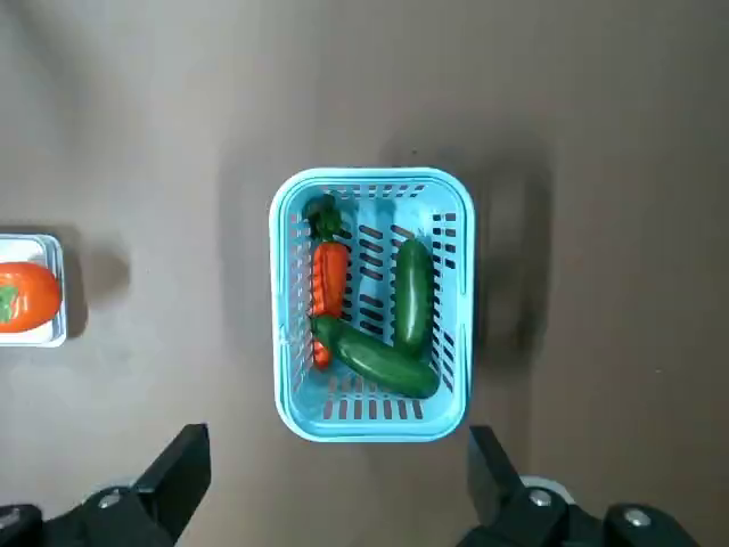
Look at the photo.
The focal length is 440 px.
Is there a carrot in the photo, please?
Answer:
Yes, there is.
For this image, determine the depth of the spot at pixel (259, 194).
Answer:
about 57.1 cm
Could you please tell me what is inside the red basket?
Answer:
The basket is blue, not red.
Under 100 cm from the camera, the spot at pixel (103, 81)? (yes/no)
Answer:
yes
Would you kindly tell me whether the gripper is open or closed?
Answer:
The gripper is open, with its two fingers spread apart.
